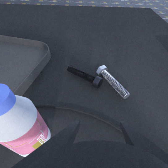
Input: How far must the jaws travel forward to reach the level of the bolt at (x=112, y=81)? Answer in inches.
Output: 4.5 in.
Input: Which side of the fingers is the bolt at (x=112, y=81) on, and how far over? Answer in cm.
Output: Right by 2.6 cm.
